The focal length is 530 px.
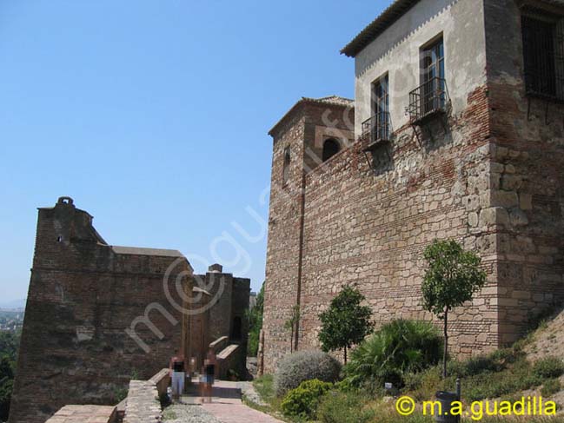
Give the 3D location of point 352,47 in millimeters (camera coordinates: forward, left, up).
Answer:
(15455, -2056, 4796)

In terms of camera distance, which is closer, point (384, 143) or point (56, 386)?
point (384, 143)

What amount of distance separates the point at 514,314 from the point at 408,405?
8.49 ft

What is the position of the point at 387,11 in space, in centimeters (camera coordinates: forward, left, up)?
(1349, -268, 510)

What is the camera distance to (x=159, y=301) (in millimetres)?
16357

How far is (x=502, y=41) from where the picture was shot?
10.4 m

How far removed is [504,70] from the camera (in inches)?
408

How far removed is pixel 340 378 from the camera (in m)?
12.5

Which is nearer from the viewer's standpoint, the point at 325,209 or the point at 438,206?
the point at 438,206

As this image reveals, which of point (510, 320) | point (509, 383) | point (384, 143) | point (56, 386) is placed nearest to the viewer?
point (509, 383)

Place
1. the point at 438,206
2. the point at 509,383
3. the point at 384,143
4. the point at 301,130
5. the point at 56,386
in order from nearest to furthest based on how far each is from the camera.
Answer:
1. the point at 509,383
2. the point at 438,206
3. the point at 384,143
4. the point at 56,386
5. the point at 301,130

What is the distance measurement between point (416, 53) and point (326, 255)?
667 cm

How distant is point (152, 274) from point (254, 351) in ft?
81.7

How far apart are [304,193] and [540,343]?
11.0 m

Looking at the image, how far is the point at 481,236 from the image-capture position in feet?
32.4

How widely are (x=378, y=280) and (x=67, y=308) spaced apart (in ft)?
31.7

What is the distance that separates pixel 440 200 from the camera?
11.2 metres

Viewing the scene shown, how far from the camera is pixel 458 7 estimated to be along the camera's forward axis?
36.7 feet

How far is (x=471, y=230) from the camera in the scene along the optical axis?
33.3ft

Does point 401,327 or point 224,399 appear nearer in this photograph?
point 401,327

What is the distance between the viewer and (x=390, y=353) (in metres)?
10.4

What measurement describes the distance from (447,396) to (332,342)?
6201mm

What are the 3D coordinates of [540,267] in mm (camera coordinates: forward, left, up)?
(9840, -4798, -1050)
